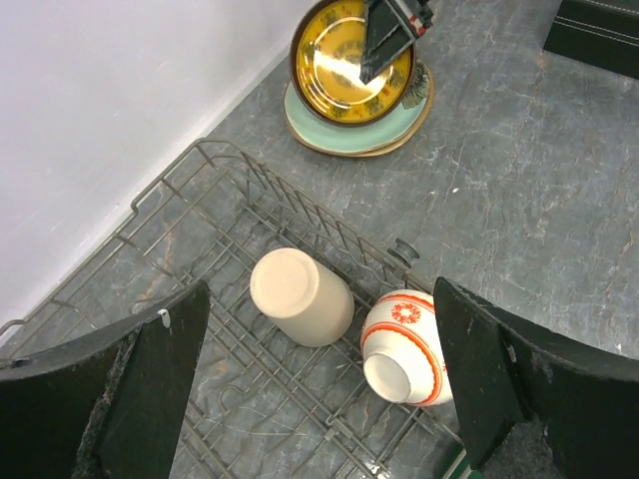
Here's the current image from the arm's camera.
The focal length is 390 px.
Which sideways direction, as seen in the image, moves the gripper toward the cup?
left
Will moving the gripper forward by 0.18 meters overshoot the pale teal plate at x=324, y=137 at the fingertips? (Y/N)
N.
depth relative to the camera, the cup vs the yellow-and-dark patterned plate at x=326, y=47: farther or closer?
closer
